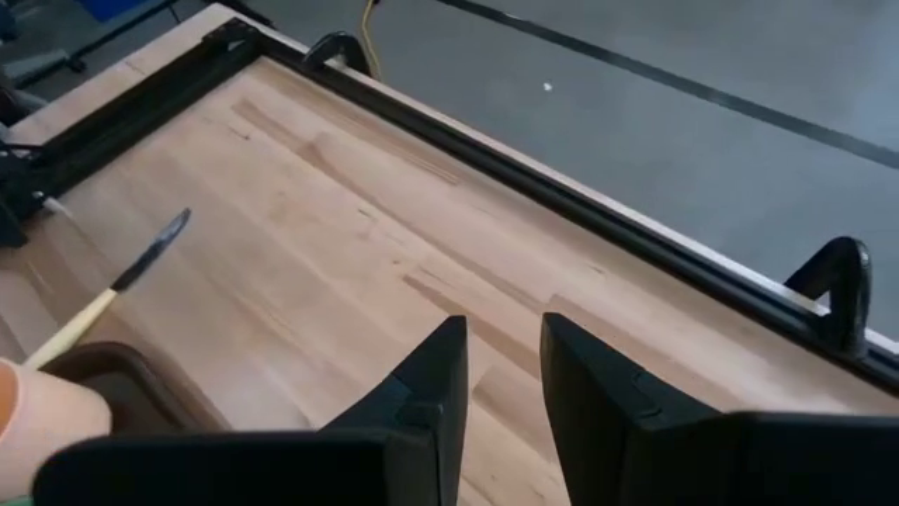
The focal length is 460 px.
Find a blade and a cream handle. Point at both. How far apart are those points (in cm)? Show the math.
Blade: pixel (173, 229), depth ≈ 47.1 cm
Cream handle: pixel (63, 339), depth ≈ 40.3 cm
Offset across the image ≈ 11.6 cm
Depth offset = 47.1 - 40.3 = 6.8 cm
Distance = √(offset across the image² + depth offset²) = √(11.6² + 6.8²) = 13.4 cm
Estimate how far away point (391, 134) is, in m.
0.52
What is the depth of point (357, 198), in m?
0.47
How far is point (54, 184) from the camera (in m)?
0.51
